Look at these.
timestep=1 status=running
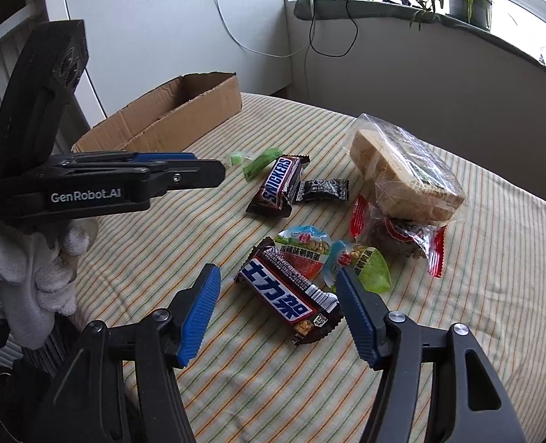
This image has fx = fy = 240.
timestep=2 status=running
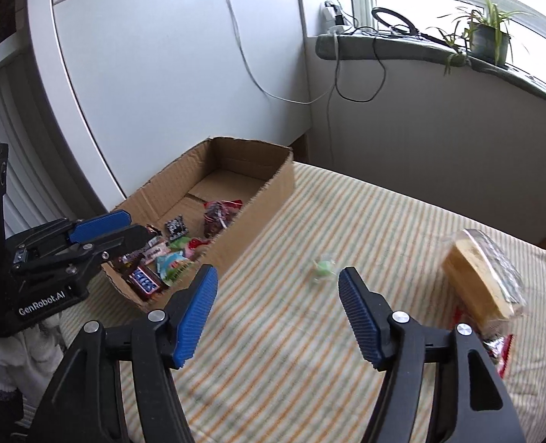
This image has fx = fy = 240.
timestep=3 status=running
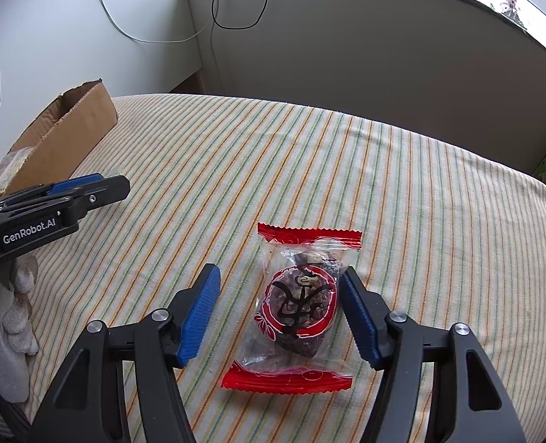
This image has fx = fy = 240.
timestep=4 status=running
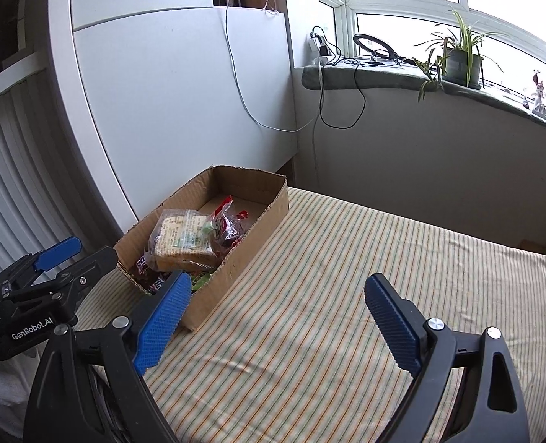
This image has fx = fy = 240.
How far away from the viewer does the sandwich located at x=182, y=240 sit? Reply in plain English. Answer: That's 11.5 in.
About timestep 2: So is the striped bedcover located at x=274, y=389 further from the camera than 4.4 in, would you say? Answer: yes
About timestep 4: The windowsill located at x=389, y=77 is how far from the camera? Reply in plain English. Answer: The depth is 20.3 in.
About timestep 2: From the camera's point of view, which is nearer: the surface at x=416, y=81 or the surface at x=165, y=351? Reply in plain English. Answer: The surface at x=165, y=351 is in front.
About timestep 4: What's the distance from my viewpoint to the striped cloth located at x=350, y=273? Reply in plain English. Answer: 11.5 in from the camera.
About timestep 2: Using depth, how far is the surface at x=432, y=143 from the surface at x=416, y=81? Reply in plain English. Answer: That's roughly 7.1 in.
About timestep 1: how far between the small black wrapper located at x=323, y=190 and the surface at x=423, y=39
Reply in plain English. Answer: Around 22.3 in, point to point.
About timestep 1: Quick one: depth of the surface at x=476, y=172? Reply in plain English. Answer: The surface at x=476, y=172 sits about 8.3 in away.
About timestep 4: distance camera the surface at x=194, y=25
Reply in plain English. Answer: Maybe 12.9 in.
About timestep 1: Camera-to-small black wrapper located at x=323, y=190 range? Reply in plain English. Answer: That's 8.3 in.
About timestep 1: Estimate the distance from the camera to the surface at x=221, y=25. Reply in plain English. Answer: It's roughly 16.8 in from the lens.
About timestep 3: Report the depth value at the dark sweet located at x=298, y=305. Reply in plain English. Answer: 3.5 in.
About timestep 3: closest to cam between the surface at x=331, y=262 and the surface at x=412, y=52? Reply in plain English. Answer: Closer: the surface at x=331, y=262
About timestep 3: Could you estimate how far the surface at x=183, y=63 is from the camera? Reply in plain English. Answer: About 21.0 in.
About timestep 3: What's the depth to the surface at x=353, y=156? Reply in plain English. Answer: 6.7 in.
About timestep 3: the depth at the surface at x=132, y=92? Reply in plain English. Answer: It's 16.9 in away.
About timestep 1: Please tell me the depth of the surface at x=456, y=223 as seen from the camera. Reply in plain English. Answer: It's 7.0 in away.
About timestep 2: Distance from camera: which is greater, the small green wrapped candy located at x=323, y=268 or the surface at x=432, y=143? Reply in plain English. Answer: The surface at x=432, y=143, it's more distant.
